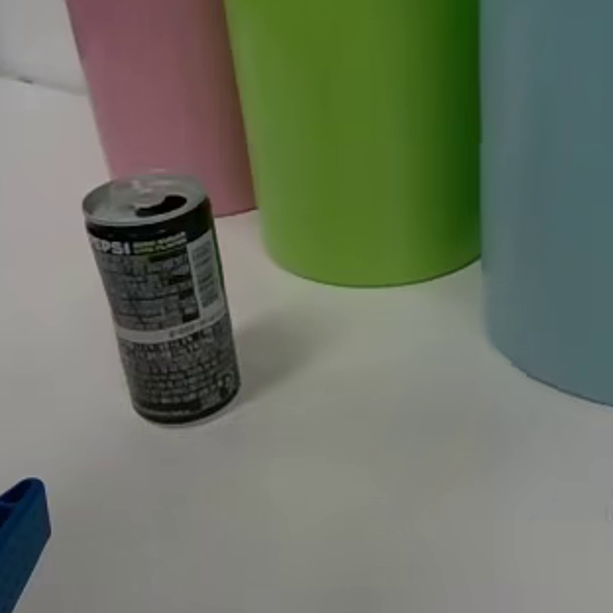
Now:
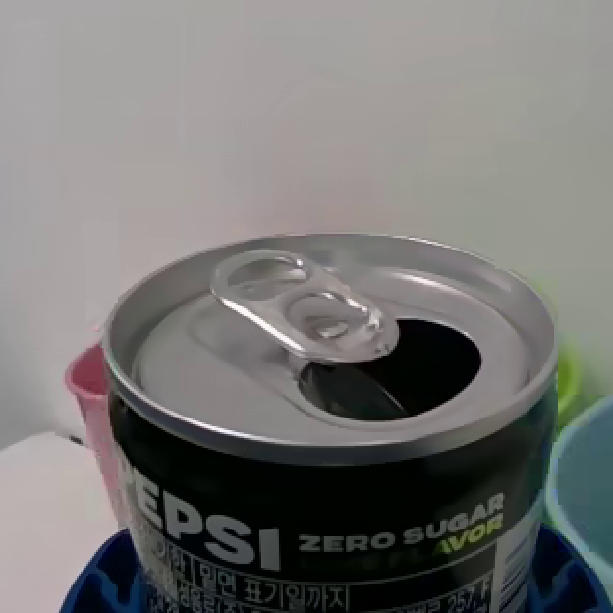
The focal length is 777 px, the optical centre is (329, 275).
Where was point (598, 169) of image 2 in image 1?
out of view
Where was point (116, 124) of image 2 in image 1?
out of view
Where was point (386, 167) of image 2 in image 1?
out of view
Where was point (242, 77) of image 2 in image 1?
out of view
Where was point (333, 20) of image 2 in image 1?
out of view
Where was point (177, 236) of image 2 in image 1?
out of view
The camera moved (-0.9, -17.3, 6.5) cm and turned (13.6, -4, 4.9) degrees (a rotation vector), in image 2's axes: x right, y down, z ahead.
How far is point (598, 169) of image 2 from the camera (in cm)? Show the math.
Same point in image 1: out of view, so can't triangulate
Estimated depth ≈ 38.0 cm
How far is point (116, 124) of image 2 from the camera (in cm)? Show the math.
Same point in image 1: out of view, so can't triangulate
Estimated depth ≈ 64.0 cm
